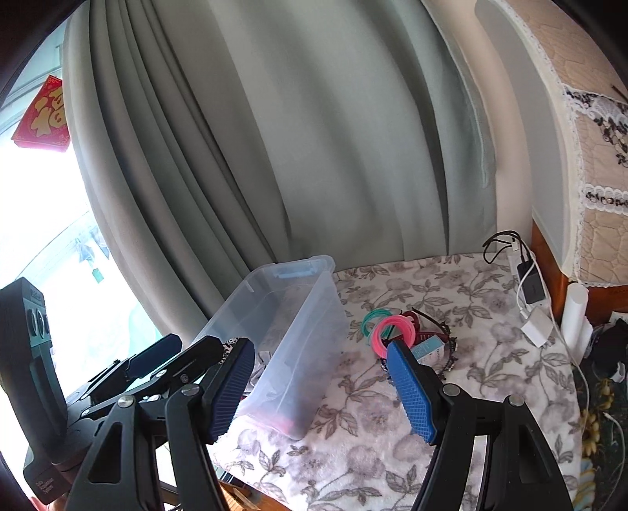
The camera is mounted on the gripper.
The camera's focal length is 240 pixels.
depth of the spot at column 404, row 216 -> Around 481 millimeters.
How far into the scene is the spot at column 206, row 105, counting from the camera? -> Around 429 millimeters.
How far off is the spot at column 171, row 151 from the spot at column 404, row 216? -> Around 550 millimeters.
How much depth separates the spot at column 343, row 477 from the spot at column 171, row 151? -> Around 181 millimeters.
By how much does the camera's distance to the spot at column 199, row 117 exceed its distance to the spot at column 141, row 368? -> Around 311 millimeters.
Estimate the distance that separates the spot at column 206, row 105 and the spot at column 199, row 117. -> Around 41 millimeters.
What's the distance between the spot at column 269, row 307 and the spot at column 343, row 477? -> Around 383 millimeters.
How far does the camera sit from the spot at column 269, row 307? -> Around 533 millimeters.
